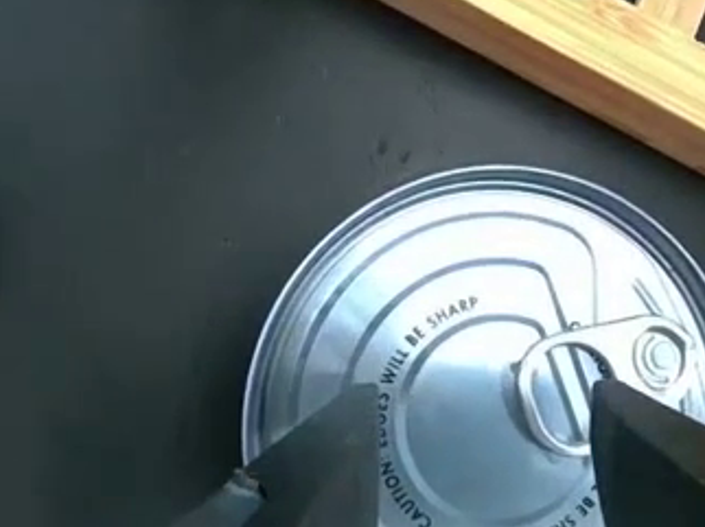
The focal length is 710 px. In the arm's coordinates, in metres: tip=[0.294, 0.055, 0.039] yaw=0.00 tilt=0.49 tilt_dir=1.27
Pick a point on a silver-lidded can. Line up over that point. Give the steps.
Silver-lidded can: pixel (500, 287)
Spot straight below the gripper: (454, 411)
Gap right in the image ~ 0.008 m
Gap up in the image ~ 0.023 m
Image right, in the arm's axes = (cos(yaw), sin(yaw)) = (cos(0.00), sin(0.00)) = (1.000, 0.000)
Image up, in the arm's axes = (-sin(yaw), cos(yaw)) = (0.000, 1.000)
Move = gap right * image right + gap up * image up = 0.008 * (1.000, 0.000) + 0.023 * (0.000, 1.000) = (0.008, 0.023) m
New position = tip + move = (0.294, 0.055) + (0.008, 0.023) = (0.302, 0.078) m
Length of the move = sqrt(0.008**2 + 0.023**2) = 0.024 m
Lined up already (within 0.02 m)? 0.024 >= 0.02, so no
